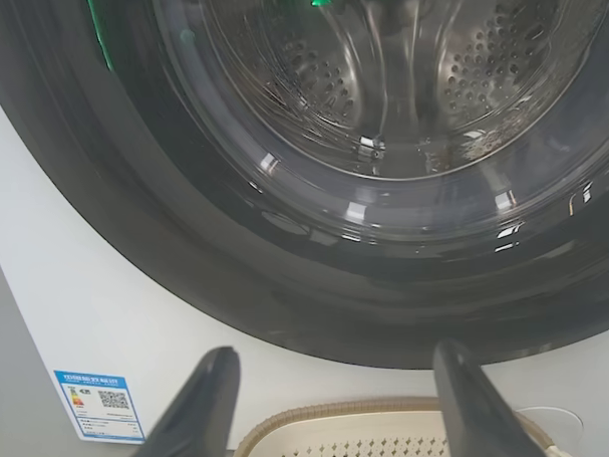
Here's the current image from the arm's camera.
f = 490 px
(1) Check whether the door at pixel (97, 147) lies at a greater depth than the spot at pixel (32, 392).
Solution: No
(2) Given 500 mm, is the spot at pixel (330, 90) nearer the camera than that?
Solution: Yes
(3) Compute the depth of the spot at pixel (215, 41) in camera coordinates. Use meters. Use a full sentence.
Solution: From the lens, the spot at pixel (215, 41) is about 0.302 m away.
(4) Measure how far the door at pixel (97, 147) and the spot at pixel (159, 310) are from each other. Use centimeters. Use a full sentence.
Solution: Measured point to point, the door at pixel (97, 147) and the spot at pixel (159, 310) are 15.1 cm apart.
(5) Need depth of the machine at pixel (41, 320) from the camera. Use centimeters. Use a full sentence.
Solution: Looking through the camera, the machine at pixel (41, 320) is about 41.7 cm away.
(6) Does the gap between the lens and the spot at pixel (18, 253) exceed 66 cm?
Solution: No
